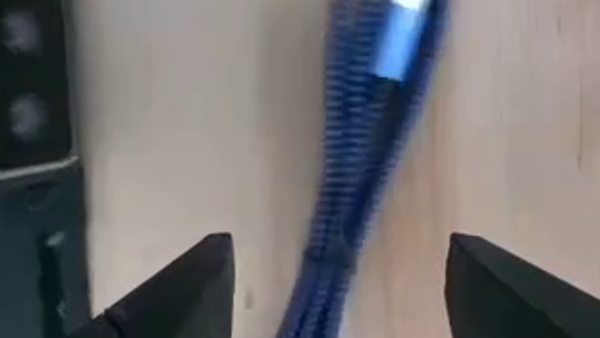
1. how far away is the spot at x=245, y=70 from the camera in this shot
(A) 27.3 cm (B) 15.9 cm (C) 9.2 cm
(B)
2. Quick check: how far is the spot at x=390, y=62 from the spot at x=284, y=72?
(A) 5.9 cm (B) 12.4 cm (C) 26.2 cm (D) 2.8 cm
(D)
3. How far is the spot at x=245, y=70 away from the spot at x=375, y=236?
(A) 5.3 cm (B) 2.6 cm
(A)
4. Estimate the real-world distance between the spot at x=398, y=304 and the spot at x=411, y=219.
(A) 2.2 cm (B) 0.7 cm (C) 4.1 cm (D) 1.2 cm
(A)
